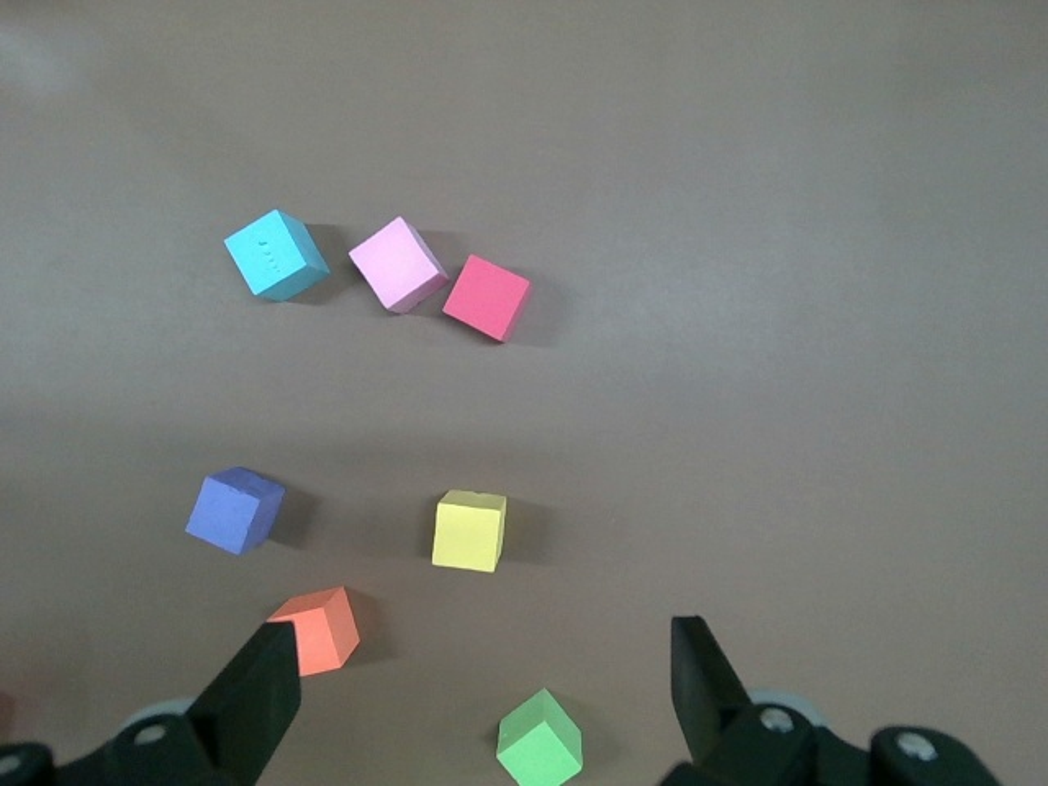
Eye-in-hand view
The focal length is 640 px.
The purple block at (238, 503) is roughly 0.072 meters across.
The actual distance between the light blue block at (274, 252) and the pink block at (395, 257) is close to 0.113 meters.
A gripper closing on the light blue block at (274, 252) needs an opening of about 0.072 meters.
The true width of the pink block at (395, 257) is 0.062 meters.
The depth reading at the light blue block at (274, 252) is 0.579 meters.
